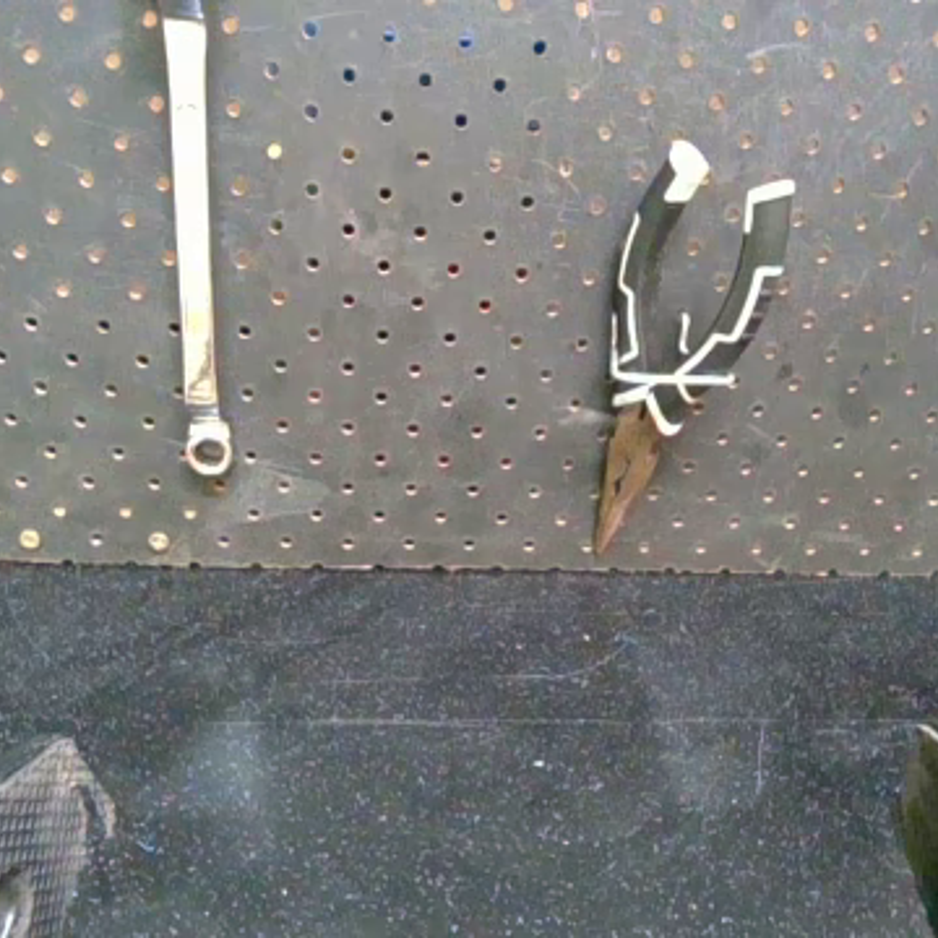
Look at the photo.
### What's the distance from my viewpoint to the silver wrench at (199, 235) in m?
Approx. 0.300 m

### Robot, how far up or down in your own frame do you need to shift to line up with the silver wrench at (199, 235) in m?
0.015 m up

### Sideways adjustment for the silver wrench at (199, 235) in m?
0.112 m left

